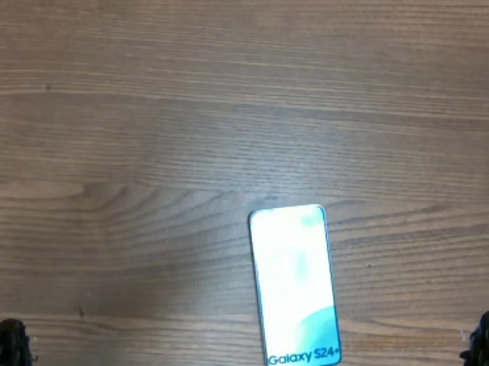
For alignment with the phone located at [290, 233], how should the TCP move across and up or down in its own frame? Shift 5.2 centimetres right and 14.9 centimetres down.
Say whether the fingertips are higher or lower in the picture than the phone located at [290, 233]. The fingertips are lower in the picture.
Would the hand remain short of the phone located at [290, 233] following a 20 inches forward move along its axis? No.
